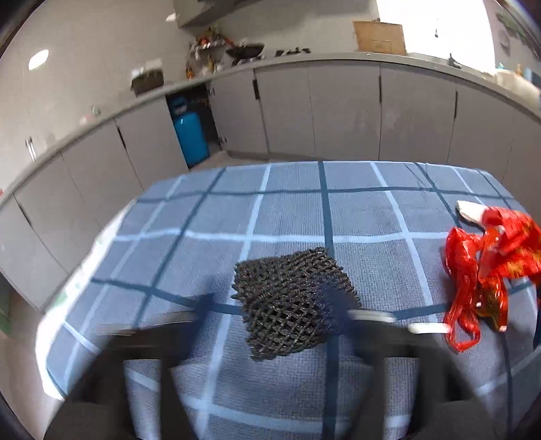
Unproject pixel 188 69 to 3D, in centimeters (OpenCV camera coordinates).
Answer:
(-80.4, -149.0, 160.3)

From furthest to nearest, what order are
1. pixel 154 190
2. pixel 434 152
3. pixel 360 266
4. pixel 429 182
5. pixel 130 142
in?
pixel 130 142, pixel 434 152, pixel 154 190, pixel 429 182, pixel 360 266

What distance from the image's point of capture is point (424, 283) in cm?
17.6

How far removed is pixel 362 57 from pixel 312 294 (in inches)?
45.90

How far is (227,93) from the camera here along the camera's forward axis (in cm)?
137.9

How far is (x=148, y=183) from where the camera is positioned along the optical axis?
1254mm

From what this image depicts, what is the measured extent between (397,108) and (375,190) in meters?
0.917

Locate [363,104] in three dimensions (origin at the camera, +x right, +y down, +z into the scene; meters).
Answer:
(0.506, -0.635, 0.959)

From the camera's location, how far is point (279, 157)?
60.59 inches

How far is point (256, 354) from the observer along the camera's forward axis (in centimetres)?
15.8

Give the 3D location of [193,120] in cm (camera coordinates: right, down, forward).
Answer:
(-61.7, -80.1, 150.2)

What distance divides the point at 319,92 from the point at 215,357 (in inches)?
50.77

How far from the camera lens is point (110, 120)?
2.868ft

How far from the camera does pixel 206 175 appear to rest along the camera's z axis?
1.459ft

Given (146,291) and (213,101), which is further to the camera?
(213,101)

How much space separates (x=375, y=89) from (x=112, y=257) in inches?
49.50

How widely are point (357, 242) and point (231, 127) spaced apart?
1.602 meters

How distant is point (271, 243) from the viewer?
10.45 inches

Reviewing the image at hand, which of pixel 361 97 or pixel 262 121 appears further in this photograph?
pixel 262 121

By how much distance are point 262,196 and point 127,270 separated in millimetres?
248

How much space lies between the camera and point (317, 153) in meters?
1.333

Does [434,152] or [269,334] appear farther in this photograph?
[434,152]

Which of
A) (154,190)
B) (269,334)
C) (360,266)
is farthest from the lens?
(154,190)
